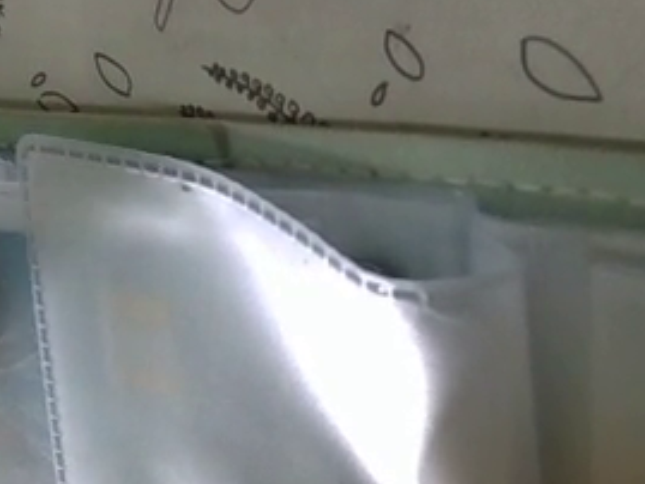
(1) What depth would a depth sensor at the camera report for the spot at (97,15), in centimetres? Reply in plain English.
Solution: The camera sees the spot at (97,15) at a depth of 9.6 cm.
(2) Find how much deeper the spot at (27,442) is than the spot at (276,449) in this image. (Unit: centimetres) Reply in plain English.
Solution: The depth gap between the spot at (276,449) and the farther spot at (27,442) is 3.4 cm.
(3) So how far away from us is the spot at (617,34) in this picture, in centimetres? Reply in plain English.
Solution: From where the picture was taken, the spot at (617,34) is about 6.5 cm away.
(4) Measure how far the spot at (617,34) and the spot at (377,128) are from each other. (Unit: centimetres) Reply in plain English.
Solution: The distance separating the spot at (617,34) and the spot at (377,128) is roughly 2.2 cm.
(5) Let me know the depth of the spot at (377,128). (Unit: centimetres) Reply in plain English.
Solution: The range from the camera to the spot at (377,128) is 8.0 cm.
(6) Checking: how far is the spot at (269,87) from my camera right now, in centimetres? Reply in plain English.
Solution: The z-distance from the camera to the spot at (269,87) is 8.5 cm.
